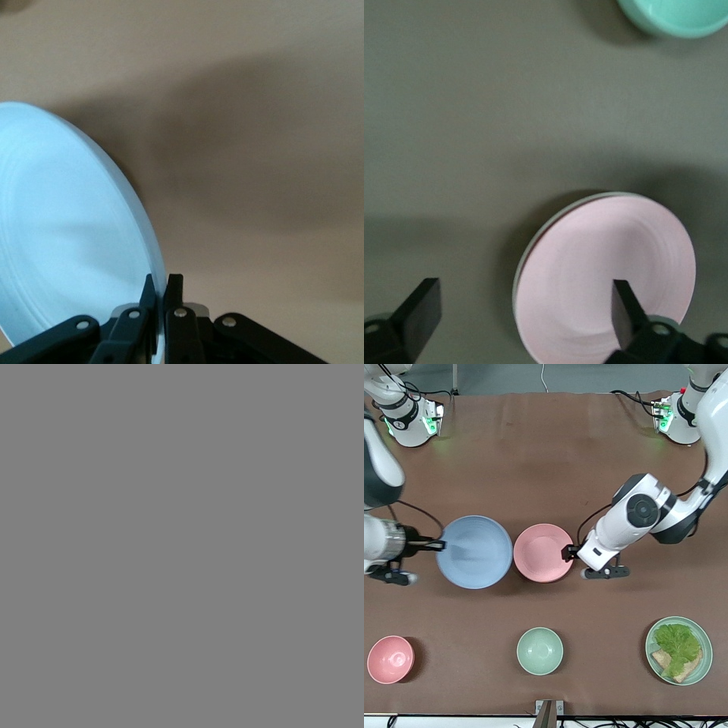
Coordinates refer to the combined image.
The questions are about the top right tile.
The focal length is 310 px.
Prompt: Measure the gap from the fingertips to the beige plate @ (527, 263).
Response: Roughly 107mm

